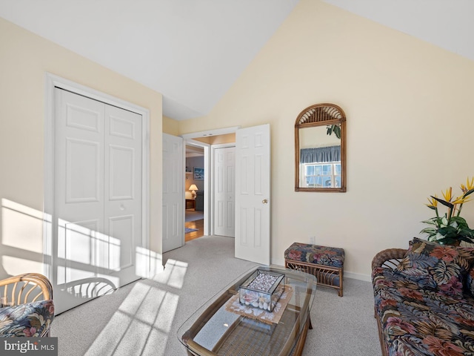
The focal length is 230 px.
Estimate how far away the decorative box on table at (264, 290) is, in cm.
159.7
